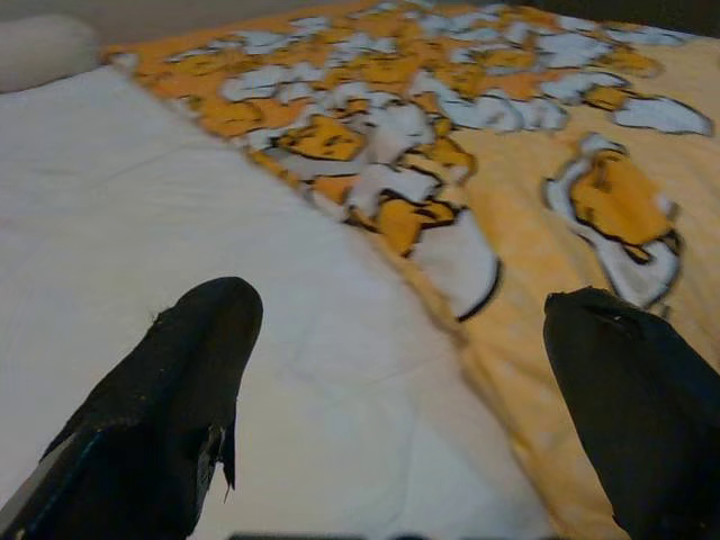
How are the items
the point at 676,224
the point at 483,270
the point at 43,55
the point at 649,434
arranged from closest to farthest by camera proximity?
1. the point at 649,434
2. the point at 483,270
3. the point at 676,224
4. the point at 43,55

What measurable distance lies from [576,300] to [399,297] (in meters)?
0.297

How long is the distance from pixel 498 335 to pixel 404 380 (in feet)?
0.241

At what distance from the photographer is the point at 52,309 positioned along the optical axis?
0.401m

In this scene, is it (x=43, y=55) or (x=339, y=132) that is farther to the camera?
(x=43, y=55)

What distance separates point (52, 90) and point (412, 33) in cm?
73.3

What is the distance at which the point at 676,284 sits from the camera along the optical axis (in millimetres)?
362

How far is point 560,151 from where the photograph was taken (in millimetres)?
523

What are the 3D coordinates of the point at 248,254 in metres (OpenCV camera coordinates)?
(-0.113, -0.018, 0.448)

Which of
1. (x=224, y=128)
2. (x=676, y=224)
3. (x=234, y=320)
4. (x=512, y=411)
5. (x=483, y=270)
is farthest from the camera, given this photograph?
(x=224, y=128)

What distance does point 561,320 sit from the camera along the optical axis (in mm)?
97

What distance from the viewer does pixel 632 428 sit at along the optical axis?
71 millimetres

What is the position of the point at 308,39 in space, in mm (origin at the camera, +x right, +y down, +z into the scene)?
(-125, -524, 1028)

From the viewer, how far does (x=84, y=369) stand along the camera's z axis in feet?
1.141

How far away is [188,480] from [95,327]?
0.370 m

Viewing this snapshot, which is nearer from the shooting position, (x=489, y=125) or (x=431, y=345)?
(x=431, y=345)

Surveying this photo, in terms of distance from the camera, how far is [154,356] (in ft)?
0.225

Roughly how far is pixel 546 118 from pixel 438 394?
44.1 centimetres

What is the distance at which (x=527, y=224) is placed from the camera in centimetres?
38.3

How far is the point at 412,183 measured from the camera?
1.441 ft

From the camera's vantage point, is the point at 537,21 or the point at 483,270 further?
the point at 537,21

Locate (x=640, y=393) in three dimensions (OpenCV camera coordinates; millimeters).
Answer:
(42, 18, 70)

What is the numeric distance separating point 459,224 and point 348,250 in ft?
0.389
